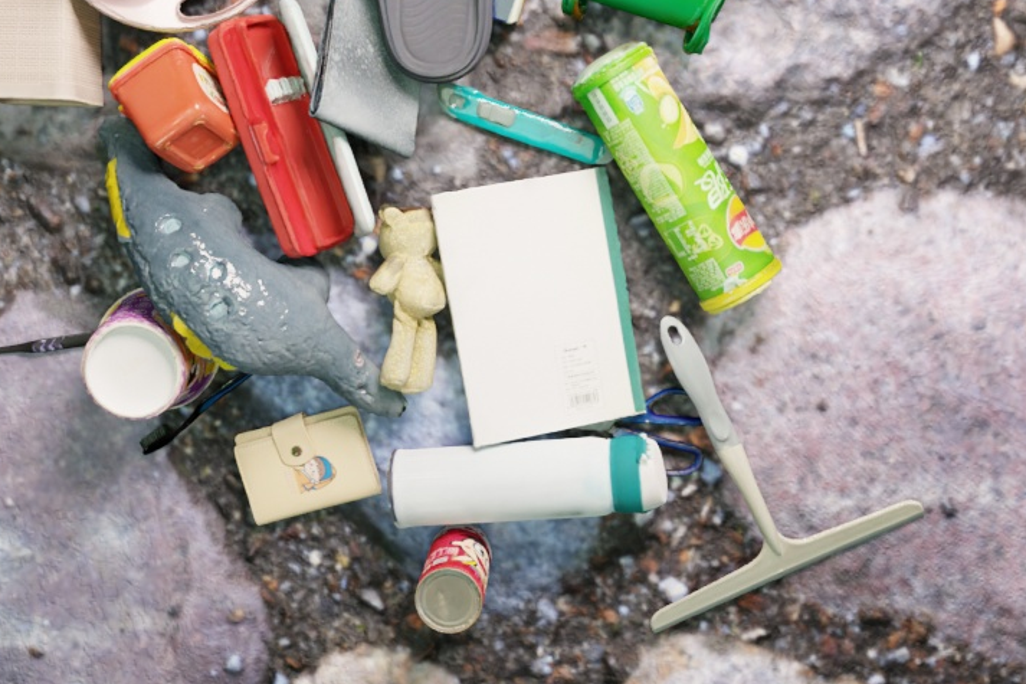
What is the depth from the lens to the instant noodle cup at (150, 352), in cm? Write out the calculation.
Opposite edges: (109, 307), (196, 398)
Real size parallel to the image plane ≈ 10.6 cm
Apparent size = √((196 − 109)² + (398 − 307)²) = 126 px
Focal length ≈ 1320 px
Depth = focal length × real size ÷ apparent size = 1320 × 10.6 ÷ 126 = 111.0 cm
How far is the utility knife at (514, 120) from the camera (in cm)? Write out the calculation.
Opposite edges: (438, 94), (611, 160)
Real size parallel to the image plane ≈ 15.3 cm
Apparent size = √((611 − 438)² + (160 − 94)²) = 185 px
Depth = focal length × real size ÷ apparent size = 1320 × 15.3 ÷ 185 = 109.2 cm
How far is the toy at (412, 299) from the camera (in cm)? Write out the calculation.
Opposite edges: (397, 207), (418, 392)
Real size parallel to the image plane ≈ 15.4 cm
Apparent size = √((418 − 397)² + (392 − 207)²) = 186 px
Depth = focal length × real size ÷ apparent size = 1320 × 15.4 ÷ 186 = 109.3 cm
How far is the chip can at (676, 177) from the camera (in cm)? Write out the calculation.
Opposite edges: (602, 55), (748, 299)
Real size parallel to the image plane ≈ 22.7 cm
Apparent size = √((748 − 602)² + (299 − 55)²) = 284 px
Depth = focal length × real size ÷ apparent size = 1320 × 22.7 ÷ 284 = 105.5 cm
